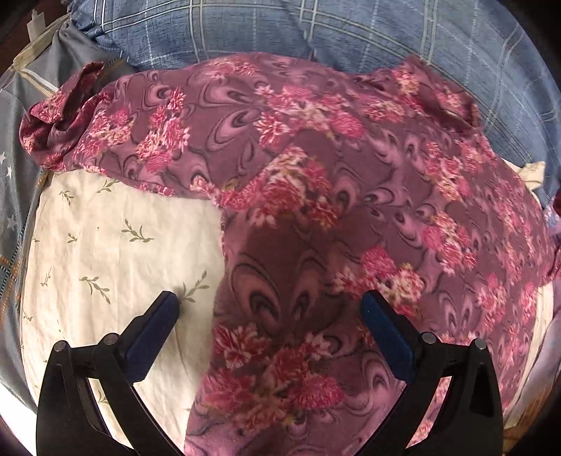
- If you stretched a string from the spot at [195, 342] straight to the spot at [161, 126], how long would it be?
1: 9 centimetres
2: 14 centimetres
3: 6 centimetres
4: 21 centimetres
- 2
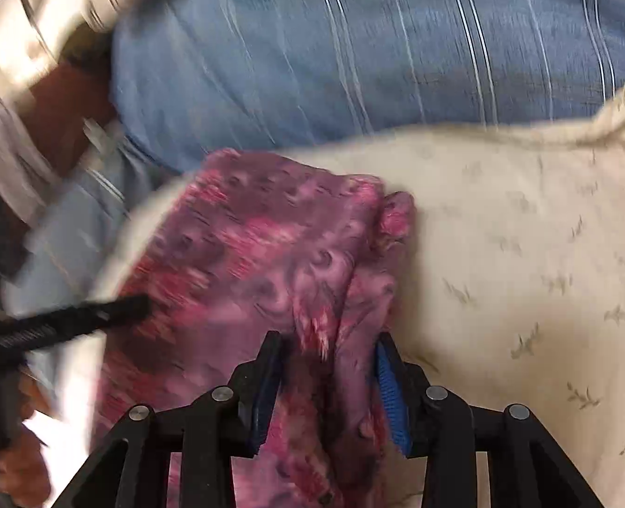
- If you stretched a string from the spot at [517, 272] straight to the spot at [187, 223], how long would it be?
1: 15 centimetres
2: 26 centimetres
- 2
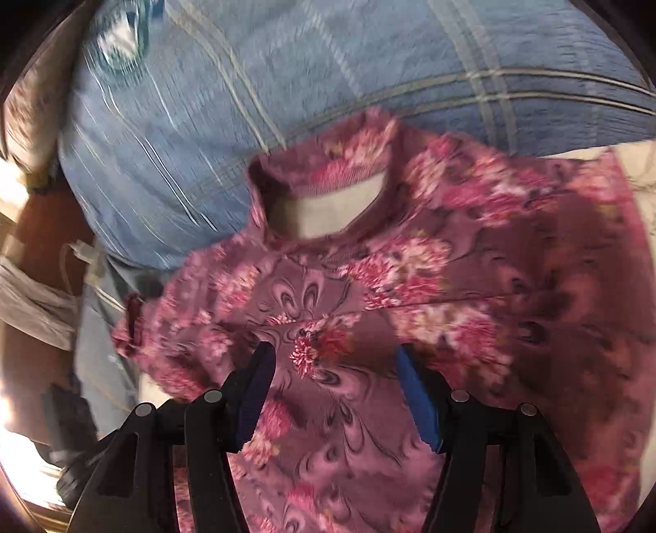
- If you stretched a string from the spot at [307, 393] straight to the spot at [358, 341], how long would it be?
1: 1 centimetre
2: 2 centimetres
3: 4 centimetres
- 3
